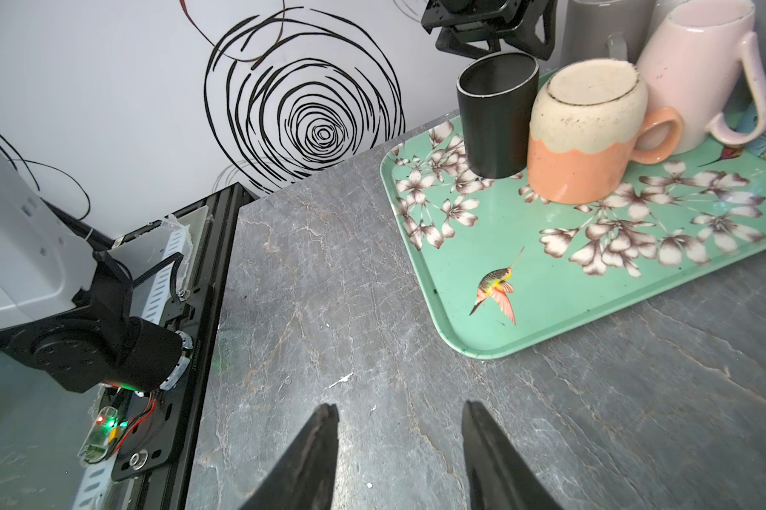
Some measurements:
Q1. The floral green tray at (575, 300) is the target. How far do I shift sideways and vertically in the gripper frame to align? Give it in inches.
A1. right by 5.9in; down by 2.1in

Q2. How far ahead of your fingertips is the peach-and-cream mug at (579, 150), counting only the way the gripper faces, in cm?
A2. approximately 19.0cm

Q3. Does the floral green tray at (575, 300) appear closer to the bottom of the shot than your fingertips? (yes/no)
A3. no

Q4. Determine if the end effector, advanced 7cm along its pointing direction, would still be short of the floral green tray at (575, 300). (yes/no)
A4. yes

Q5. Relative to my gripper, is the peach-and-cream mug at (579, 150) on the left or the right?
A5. right

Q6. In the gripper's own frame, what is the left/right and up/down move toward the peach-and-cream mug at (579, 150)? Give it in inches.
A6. right by 6.1in; up by 2.0in

